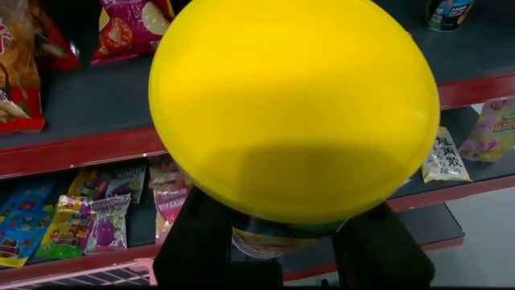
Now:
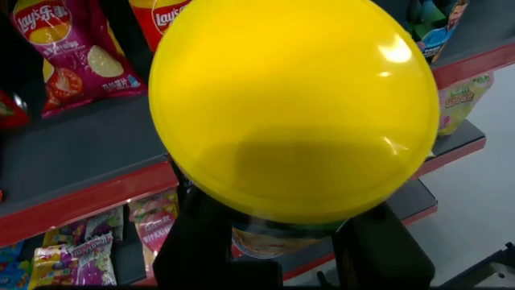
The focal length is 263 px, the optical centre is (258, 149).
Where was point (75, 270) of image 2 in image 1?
[91, 222]
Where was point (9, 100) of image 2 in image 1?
[65, 43]
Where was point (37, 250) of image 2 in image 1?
[62, 197]
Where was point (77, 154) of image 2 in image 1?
[116, 100]
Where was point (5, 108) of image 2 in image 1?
[60, 50]
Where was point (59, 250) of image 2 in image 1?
[81, 202]
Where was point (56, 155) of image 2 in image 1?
[97, 99]
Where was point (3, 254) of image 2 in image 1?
[33, 195]
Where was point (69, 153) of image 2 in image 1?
[109, 99]
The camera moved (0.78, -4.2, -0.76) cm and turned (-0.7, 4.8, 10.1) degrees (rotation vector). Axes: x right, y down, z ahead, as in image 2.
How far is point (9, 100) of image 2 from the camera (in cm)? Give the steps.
Same point in image 1: (65, 43)
Lens distortion: small
Corrected for the turn = (65, 43) rotated by (0.7, -4.8, -10.1) degrees = (10, 72)
Parallax in y = 72 - 100 = -28 px
Pixels from centre = 72 - 149 = -77 px
Depth = (focal length * move down - pixels from centre * move ahead) / parallax = (263 * (-4.2) - (-77) * (-0.76)) / (-28) = (-1104.6 - 58.52) / (-28) = -1163.12 / (-28) = 41.5 cm
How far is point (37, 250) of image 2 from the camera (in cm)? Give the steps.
Same point in image 1: (62, 197)
Lens distortion: small
Corrected for the turn = (62, 197) rotated by (0.7, -4.8, -10.1) degrees = (38, 235)
Parallax in y = 235 - 250 = -15 px
Pixels from centre = 235 - 149 = 86 px
Depth = (focal length * move down - pixels from centre * move ahead) / parallax = (263 * (-4.2) - 86 * (-0.76)) / (-15) = (-1104.6 - (-65.36)) / (-15) = -1039.24 / (-15) = 69.3 cm
